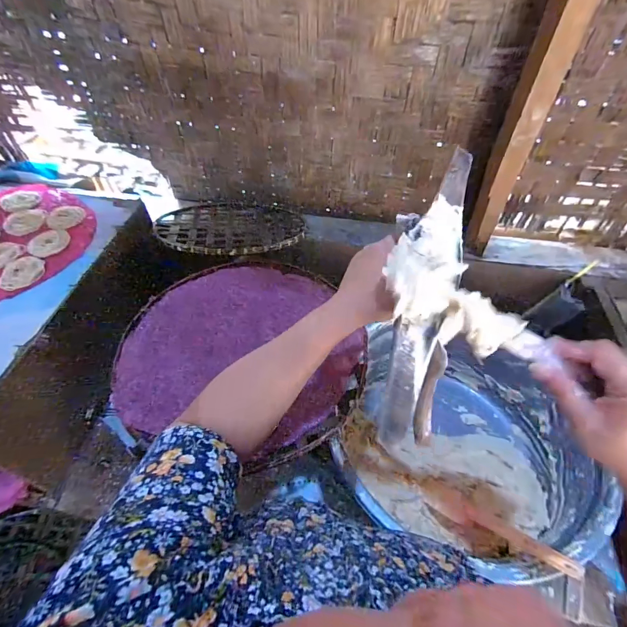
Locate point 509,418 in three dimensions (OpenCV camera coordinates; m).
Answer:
(0.379, 0.203, 0.712)

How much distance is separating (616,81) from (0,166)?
152.8 centimetres

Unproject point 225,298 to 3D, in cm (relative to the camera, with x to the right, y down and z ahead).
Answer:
(-15.4, -2.6, 64.9)

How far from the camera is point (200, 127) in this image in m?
0.880

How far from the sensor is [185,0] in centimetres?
65.5

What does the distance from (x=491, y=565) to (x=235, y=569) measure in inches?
13.95

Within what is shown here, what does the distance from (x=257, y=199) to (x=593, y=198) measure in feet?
2.616

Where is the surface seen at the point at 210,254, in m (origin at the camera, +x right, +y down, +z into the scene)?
(-0.197, -0.113, 0.707)

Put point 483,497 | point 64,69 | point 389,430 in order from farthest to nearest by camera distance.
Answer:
point 64,69
point 483,497
point 389,430

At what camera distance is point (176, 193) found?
1.022m

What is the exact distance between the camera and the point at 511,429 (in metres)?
0.706

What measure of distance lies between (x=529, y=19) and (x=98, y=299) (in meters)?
0.854

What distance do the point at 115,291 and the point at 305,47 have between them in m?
0.566

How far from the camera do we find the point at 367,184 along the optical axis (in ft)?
2.936

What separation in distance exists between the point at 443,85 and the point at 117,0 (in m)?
0.632

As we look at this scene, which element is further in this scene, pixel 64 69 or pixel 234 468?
pixel 64 69

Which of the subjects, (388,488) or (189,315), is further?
(189,315)

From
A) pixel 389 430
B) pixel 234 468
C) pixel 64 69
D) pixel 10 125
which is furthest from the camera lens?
pixel 10 125

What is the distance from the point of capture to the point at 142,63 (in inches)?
30.63

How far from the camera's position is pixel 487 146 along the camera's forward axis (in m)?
0.755

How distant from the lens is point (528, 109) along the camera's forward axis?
618 millimetres

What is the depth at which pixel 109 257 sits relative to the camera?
691mm
